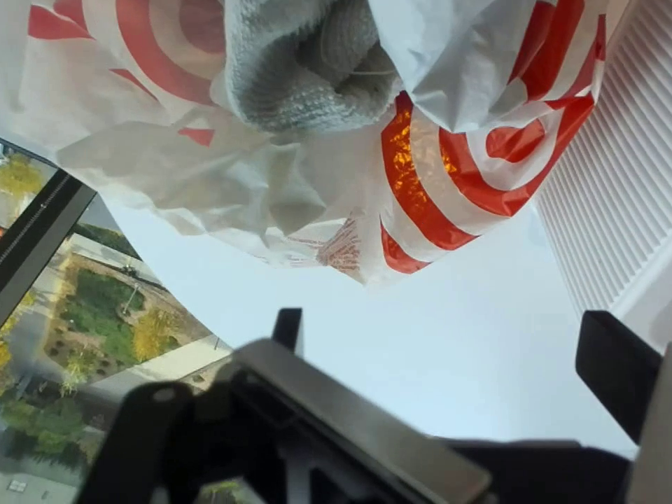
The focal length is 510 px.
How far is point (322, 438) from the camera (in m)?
0.087
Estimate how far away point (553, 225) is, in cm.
40.7
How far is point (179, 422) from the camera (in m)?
0.096
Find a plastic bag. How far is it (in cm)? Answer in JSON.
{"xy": [369, 198], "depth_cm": 43.3}
